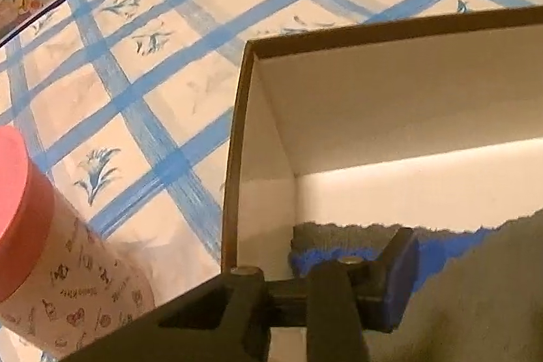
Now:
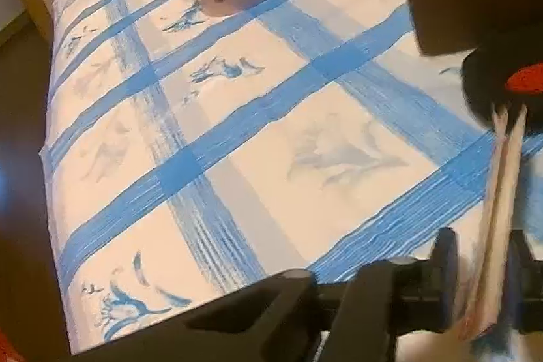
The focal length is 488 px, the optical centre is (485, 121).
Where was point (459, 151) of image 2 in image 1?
out of view
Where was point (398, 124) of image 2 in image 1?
out of view
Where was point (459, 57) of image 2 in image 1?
out of view
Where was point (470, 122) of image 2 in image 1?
out of view
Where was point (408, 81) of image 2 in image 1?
out of view
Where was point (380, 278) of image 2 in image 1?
on the gripper
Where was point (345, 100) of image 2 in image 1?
out of view
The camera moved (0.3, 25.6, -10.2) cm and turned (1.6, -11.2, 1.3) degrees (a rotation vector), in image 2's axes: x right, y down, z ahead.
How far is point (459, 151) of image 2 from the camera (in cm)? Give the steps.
Same point in image 1: out of view, so can't triangulate
Depth ≈ 21.7 cm
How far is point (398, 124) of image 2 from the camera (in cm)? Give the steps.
Same point in image 1: out of view, so can't triangulate
Depth ≈ 23.2 cm
